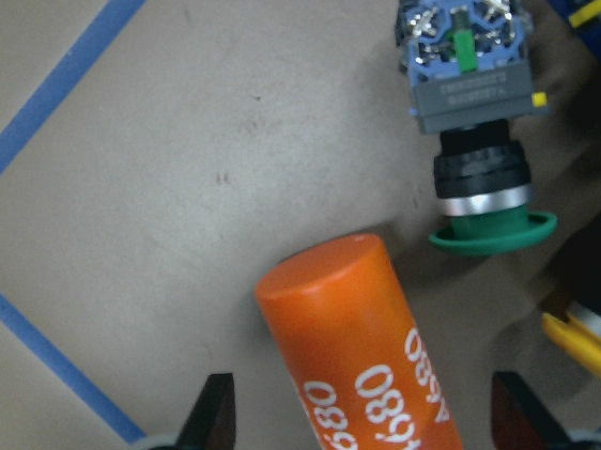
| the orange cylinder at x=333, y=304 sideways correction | Left by 1.1 cm |
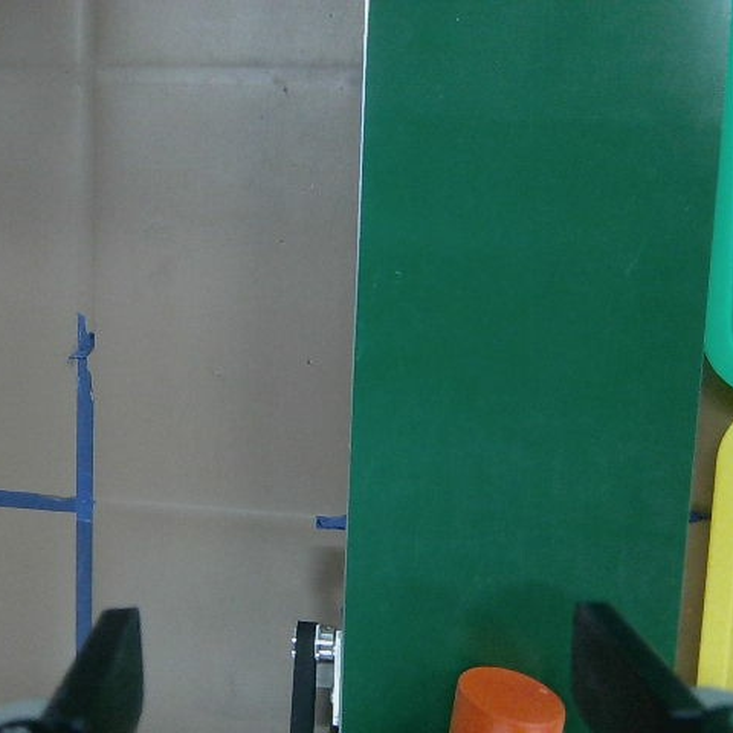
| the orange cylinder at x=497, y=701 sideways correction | Right by 7.1 cm |
